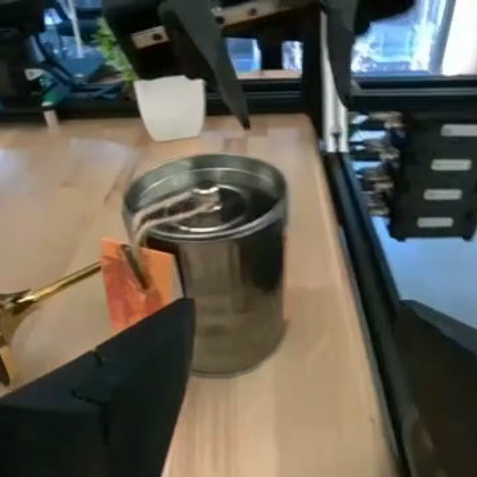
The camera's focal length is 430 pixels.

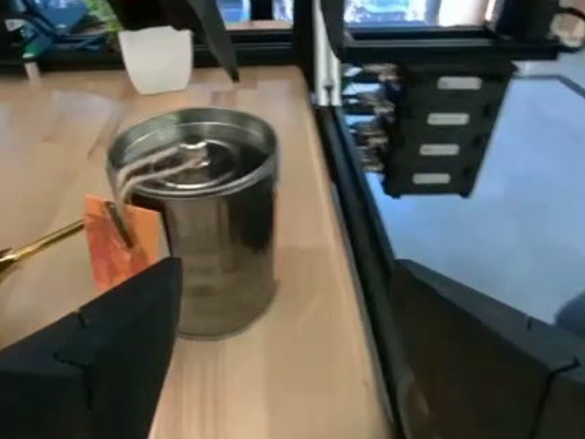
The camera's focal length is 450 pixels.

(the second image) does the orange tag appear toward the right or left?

left

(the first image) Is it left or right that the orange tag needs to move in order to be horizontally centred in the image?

right

